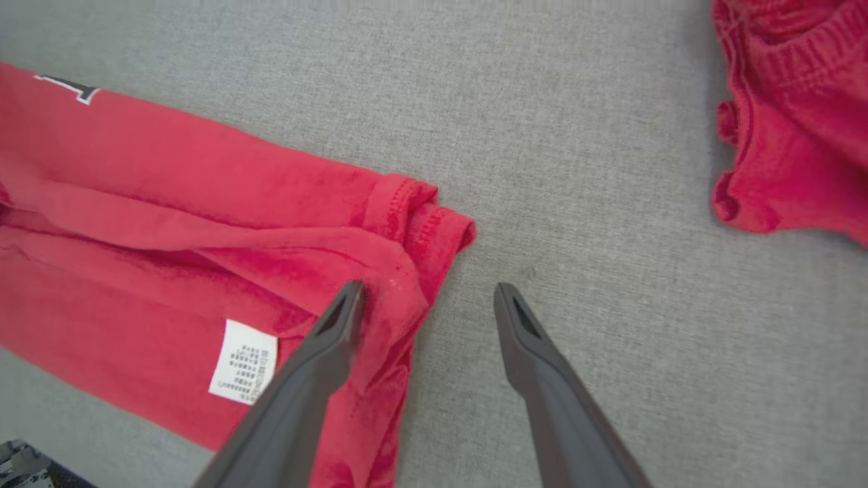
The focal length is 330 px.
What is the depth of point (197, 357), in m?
0.144
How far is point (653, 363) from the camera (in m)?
0.124
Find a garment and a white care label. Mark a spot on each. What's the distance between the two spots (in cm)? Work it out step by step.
Garment: at (182, 228), depth ≈ 14.3 cm
White care label: at (248, 351), depth ≈ 13.9 cm
Offset across the image ≈ 6.1 cm
Depth offset = 14.3 - 13.9 = 0.4 cm
Straight-line distance = sqrt(offset across the image^2 + depth offset^2) = sqrt(6.1^2 + 0.4^2) = 6.1 cm
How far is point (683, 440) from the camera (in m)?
0.117
